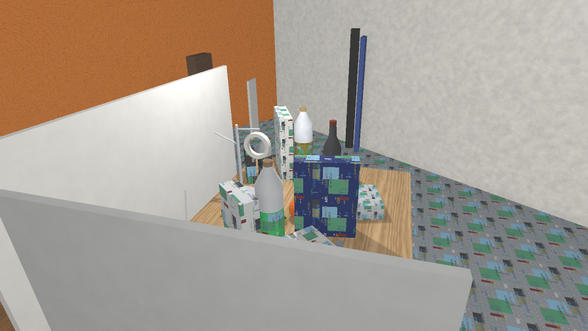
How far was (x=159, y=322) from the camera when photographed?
64.6 centimetres

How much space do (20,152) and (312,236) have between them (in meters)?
0.795

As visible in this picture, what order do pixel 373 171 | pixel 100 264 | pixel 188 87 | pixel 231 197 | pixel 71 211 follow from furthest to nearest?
1. pixel 373 171
2. pixel 188 87
3. pixel 231 197
4. pixel 100 264
5. pixel 71 211

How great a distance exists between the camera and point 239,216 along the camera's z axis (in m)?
1.005

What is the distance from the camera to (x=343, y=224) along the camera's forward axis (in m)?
1.150

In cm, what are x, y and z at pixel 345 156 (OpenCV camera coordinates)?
(16.7, -2.9, 110.1)

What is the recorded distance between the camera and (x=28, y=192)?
0.817 meters

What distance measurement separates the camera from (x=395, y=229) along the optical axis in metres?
1.208

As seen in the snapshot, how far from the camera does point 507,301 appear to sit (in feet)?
6.770

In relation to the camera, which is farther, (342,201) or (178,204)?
(178,204)

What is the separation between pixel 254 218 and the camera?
1024 millimetres

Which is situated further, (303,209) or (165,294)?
(303,209)

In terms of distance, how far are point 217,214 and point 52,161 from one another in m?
0.588

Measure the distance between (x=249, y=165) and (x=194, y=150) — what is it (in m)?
0.249

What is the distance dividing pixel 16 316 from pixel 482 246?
270.6cm

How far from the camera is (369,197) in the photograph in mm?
1294

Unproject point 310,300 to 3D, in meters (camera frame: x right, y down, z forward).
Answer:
(0.024, 0.202, 0.509)
